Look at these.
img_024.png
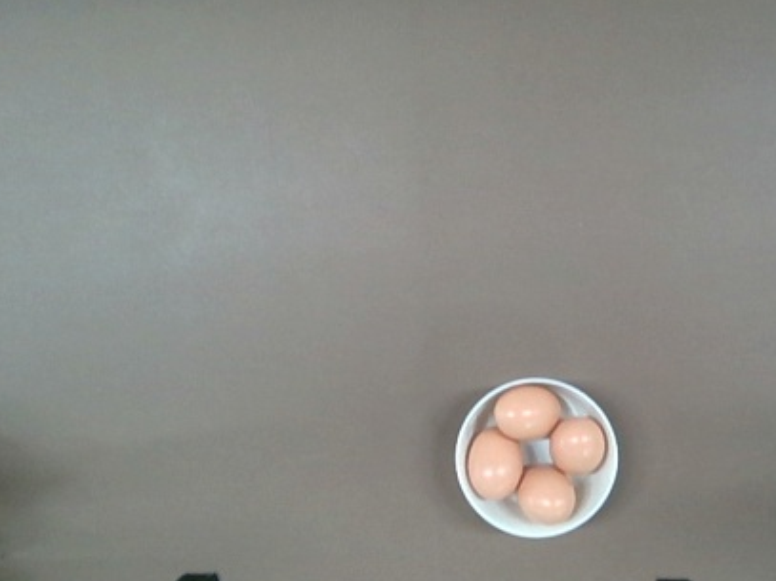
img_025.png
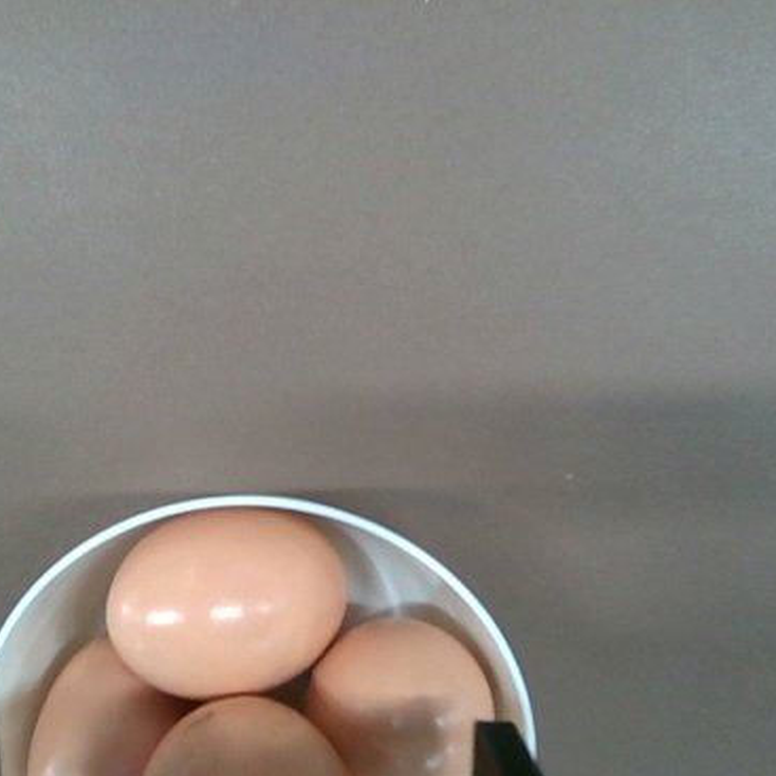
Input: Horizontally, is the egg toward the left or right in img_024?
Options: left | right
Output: right
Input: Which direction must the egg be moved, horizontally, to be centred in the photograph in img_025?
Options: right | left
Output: right
